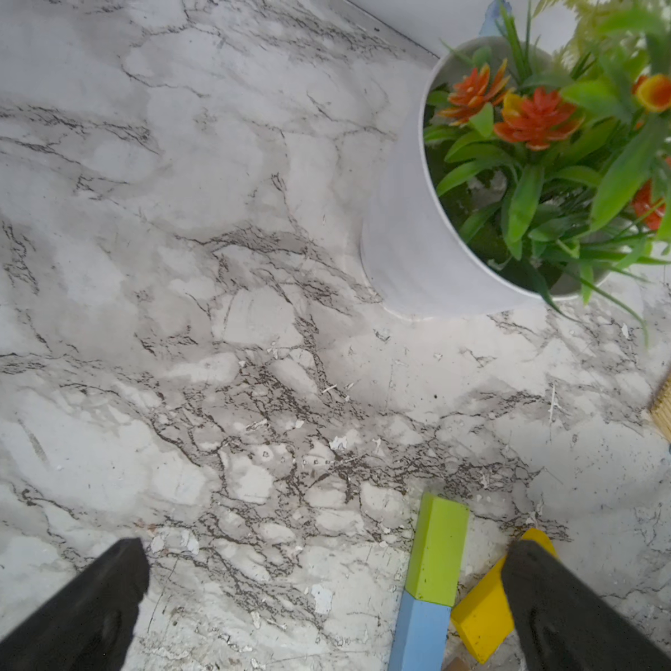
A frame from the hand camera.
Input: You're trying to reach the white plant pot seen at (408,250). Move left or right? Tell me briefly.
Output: My answer: right.
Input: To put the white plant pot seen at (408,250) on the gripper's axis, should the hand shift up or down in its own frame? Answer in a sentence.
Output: Move the gripper up.
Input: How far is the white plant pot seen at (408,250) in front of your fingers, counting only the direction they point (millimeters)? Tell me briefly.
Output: Roughly 135 mm.
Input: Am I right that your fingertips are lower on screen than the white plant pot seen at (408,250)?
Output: Yes.
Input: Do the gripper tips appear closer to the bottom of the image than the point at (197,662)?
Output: No.
